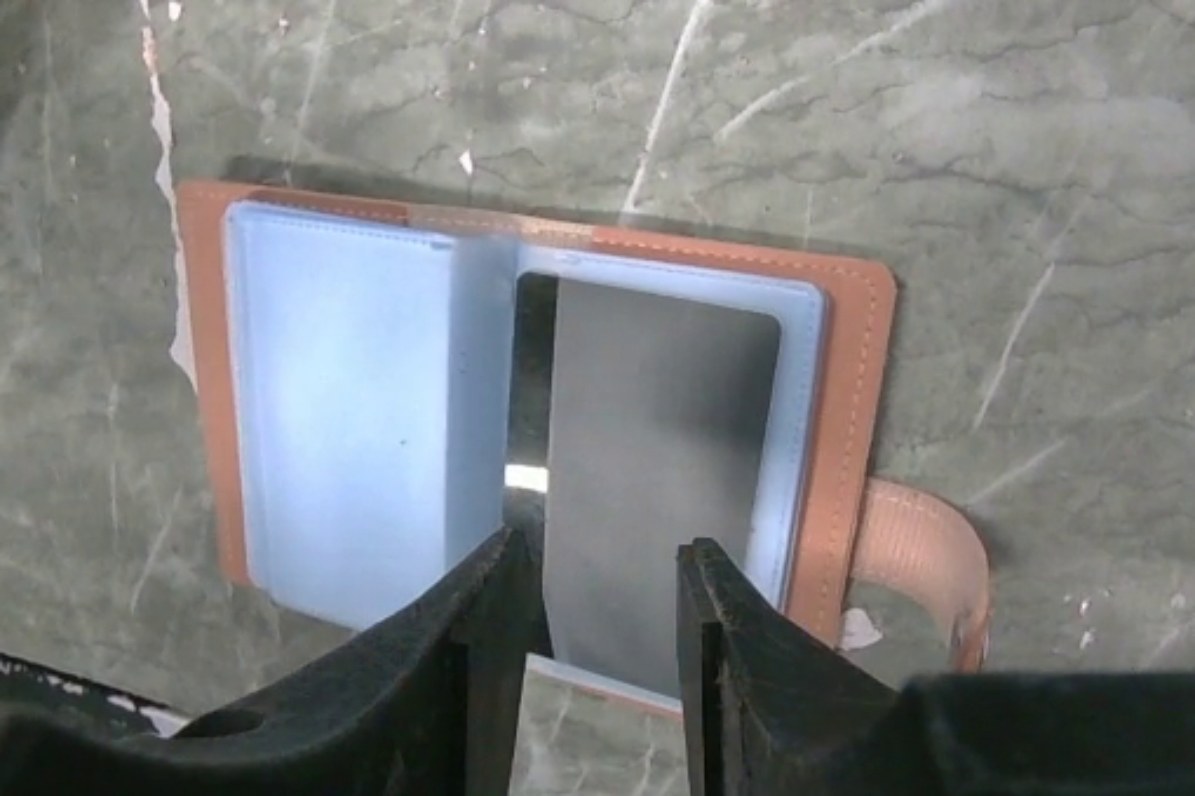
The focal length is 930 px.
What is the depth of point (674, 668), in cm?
19.9
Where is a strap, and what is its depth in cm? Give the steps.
Position in the image: (919, 548)
Opposite edges: (862, 504), (988, 620)
Size in the image = sqrt((988 - 862)**2 + (620 - 504)**2) = 171 px
Real size ~ 3.3 cm
Depth = focal length * real size / size in the image = 930 * 3.3 / 171 = 17.9 cm
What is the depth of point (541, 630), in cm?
20.7
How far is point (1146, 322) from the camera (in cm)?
15.4
